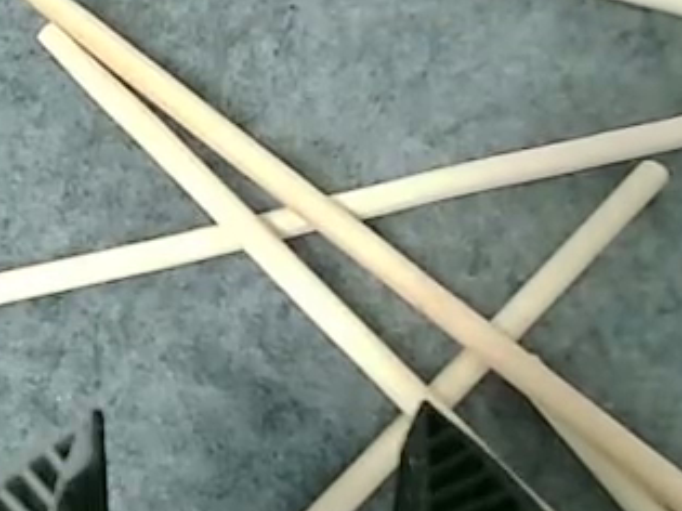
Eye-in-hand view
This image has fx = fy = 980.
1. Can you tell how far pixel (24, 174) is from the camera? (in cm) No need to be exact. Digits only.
16
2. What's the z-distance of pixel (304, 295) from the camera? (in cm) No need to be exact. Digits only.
16
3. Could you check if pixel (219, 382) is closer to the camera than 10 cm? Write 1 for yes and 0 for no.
0
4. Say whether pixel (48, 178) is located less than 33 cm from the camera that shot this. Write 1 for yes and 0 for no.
1
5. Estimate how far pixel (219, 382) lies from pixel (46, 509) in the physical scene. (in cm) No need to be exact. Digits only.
5
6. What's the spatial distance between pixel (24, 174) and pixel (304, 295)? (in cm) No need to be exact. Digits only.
5
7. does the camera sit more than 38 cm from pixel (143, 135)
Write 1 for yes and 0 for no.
0
